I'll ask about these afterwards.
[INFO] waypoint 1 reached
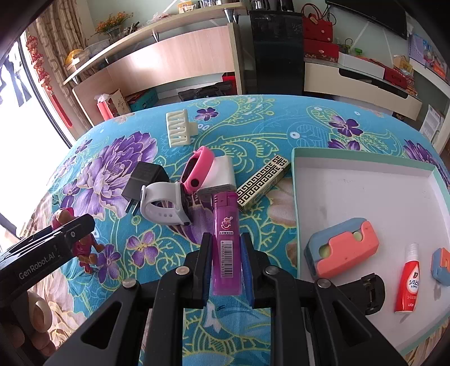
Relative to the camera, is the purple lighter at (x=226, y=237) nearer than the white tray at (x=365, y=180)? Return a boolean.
True

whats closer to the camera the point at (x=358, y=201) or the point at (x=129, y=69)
The point at (x=358, y=201).

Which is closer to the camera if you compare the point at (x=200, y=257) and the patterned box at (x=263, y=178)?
The point at (x=200, y=257).

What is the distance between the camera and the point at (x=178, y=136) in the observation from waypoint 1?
0.222 metres.

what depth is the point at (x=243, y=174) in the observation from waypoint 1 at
0.204 metres.

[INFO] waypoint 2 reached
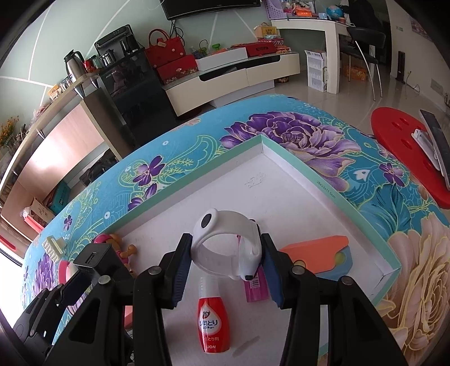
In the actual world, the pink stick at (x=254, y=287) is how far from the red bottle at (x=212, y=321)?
0.046 metres.

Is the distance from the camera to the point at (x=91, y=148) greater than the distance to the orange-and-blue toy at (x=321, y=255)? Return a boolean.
True

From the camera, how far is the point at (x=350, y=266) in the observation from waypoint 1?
0.103 metres.

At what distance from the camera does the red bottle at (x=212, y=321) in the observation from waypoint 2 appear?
0.112 metres.

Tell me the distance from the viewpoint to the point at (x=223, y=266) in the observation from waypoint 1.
0.109 metres.

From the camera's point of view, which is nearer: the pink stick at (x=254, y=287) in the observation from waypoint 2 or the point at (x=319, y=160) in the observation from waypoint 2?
The pink stick at (x=254, y=287) in the observation from waypoint 2.

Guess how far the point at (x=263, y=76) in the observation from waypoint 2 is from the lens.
1.214 metres.

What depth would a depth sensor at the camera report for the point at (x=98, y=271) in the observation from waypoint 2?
0.099 metres.

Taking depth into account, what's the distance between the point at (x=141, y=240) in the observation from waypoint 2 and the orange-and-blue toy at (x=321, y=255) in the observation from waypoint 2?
0.206 metres.

